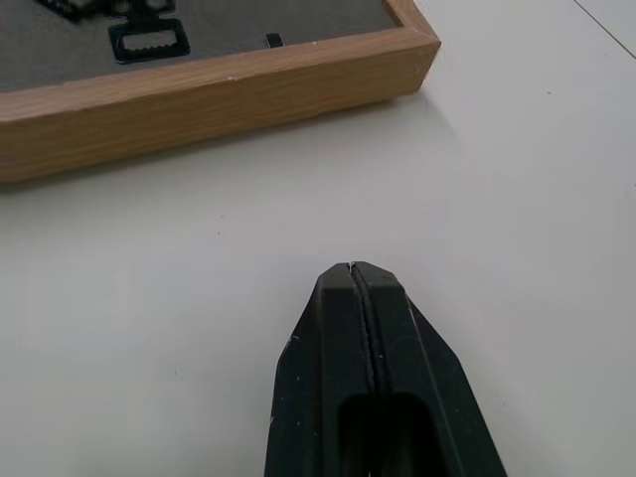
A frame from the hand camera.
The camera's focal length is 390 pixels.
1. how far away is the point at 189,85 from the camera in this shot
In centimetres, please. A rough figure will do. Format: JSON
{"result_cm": 11}
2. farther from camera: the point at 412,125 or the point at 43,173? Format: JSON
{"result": "point at 412,125"}
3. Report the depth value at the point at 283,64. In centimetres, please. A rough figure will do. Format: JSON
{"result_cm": 12}
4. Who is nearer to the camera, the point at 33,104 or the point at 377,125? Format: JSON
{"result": "point at 33,104"}
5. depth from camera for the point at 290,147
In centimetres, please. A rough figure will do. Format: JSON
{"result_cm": 13}
